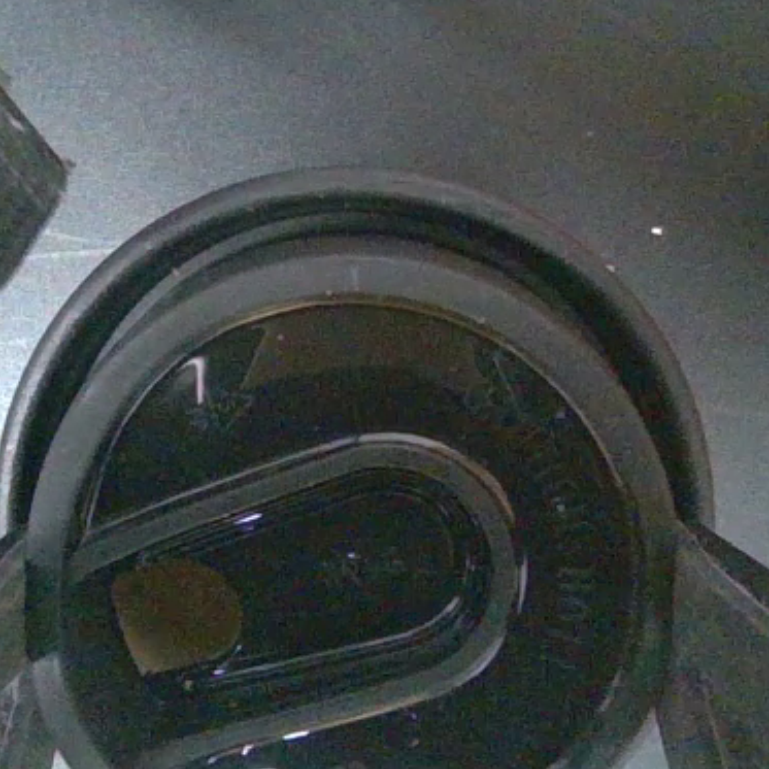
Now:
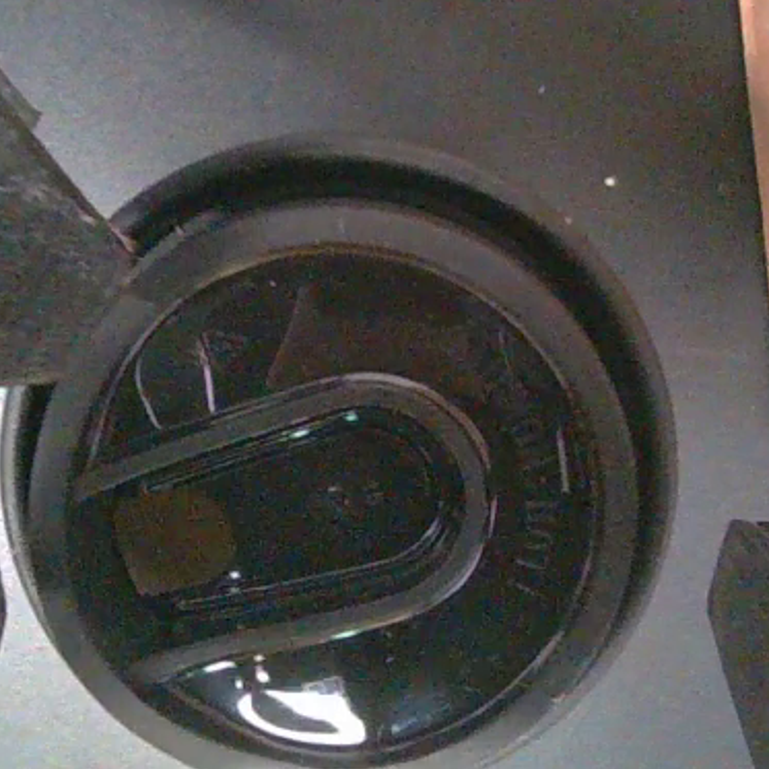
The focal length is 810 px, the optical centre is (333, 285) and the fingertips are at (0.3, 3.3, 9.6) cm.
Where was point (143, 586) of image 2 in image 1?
[145, 665]
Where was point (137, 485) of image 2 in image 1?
[135, 559]
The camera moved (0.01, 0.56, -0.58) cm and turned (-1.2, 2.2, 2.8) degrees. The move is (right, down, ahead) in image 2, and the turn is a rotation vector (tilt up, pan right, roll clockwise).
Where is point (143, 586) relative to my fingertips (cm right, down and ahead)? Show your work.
Same point in image 1: (145, 665)
Lens distortion: small
With the camera's turn undone = (145, 665) rotated by (1.2, -2.2, -2.8) degrees = (132, 657)
Shift in y = 657 - 586 = 71 px
Pixels from centre = 657 - 285 = 372 px
Depth = (focal length * move down - pixels from centre * move ahead) / shift = (810 * 0.56 - 372 * (-0.58)) / 71 = (453.6 - (-215.76)) / 71 = 669.36 / 71 = 9.4 cm
Right of the camera = (x - centre x) * depth / focal length = (143 - 333) * 9.4 / 810 = -2.2 cm
Down from the camera = (y - centre y) * depth / focal length = (586 - 285) * 9.4 / 810 = 3.5 cm
From the fingertips = (right, down, depth) - fingertips = (-2.2, 3.5, 9.4) - (0.3, 3.3, 9.6) = (-2.5, 0.2, -0.2) cm
Between the fingers? maybe
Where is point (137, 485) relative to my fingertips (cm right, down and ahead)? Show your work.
Same point in image 1: (135, 559)
Lens distortion: small
With the camera's turn undone = (135, 559) rotated by (1.2, -2.2, -2.8) degrees = (117, 553)
Shift in y = 553 - 485 = 68 px
Pixels from centre = 553 - 285 = 268 px
Depth = (focal length * move down - pixels from centre * move ahead) / shift = (810 * 0.56 - 268 * (-0.58)) / 68 = (453.6 - (-155.44)) / 68 = 609.04 / 68 = 9.0 cm
Right of the camera = (x - centre x) * depth / focal length = (137 - 333) * 9.0 / 810 = -2.2 cm
Down from the camera = (y - centre y) * depth / focal length = (485 - 285) * 9.0 / 810 = 2.2 cm
From the fingertips = (right, down, depth) - fingertips = (-2.2, 2.2, 9.0) - (0.3, 3.3, 9.6) = (-2.5, -1.1, -0.6) cm
Between the fingers? maybe
